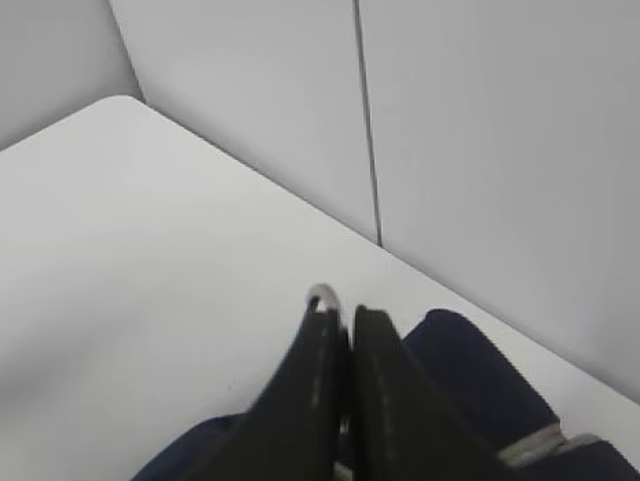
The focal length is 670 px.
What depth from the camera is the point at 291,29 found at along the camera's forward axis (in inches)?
18.88

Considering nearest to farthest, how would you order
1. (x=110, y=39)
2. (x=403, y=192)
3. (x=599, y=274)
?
1. (x=599, y=274)
2. (x=403, y=192)
3. (x=110, y=39)

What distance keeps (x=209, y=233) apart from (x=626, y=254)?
0.353 meters

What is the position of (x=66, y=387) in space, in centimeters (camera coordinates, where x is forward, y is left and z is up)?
(49.4, 17.8, -10.4)

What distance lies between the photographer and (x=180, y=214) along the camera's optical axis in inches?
24.36

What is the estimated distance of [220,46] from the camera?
1.903 ft

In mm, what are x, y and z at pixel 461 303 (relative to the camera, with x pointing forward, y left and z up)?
(489, -103, -46)

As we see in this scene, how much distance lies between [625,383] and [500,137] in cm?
17.1

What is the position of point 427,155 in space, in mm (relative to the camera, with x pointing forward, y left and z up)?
(436, -70, 56)

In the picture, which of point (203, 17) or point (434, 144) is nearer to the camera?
point (434, 144)

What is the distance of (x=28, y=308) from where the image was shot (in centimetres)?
56.5

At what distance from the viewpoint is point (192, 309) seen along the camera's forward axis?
52.9cm

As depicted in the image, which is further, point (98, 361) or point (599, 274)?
point (98, 361)

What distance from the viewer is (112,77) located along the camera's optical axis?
2.652 feet

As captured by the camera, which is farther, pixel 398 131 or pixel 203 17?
pixel 203 17

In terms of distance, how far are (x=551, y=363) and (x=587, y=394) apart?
31 millimetres

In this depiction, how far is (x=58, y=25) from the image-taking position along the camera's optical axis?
0.738m

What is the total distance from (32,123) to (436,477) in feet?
2.610

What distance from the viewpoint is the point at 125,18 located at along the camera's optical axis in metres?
0.719

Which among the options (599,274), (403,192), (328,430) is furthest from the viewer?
(403,192)

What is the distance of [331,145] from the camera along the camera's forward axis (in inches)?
20.66

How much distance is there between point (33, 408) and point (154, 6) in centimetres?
37.5

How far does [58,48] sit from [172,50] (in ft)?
0.541
